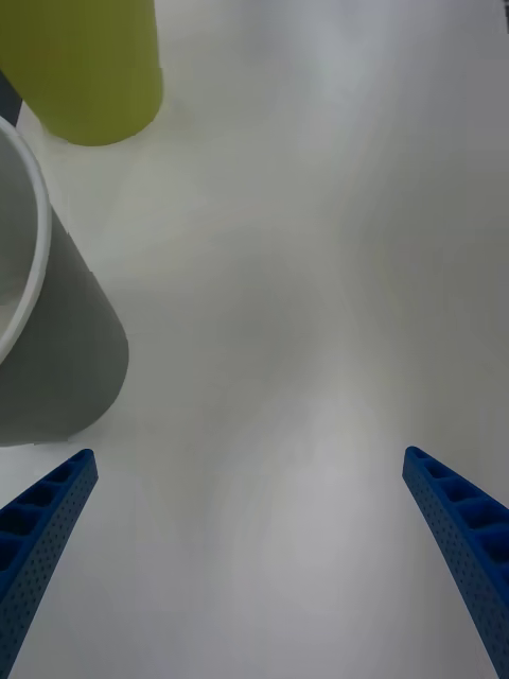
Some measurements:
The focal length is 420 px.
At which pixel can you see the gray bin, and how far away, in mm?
[54, 362], 242 millimetres
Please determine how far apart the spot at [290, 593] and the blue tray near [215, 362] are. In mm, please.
Not found
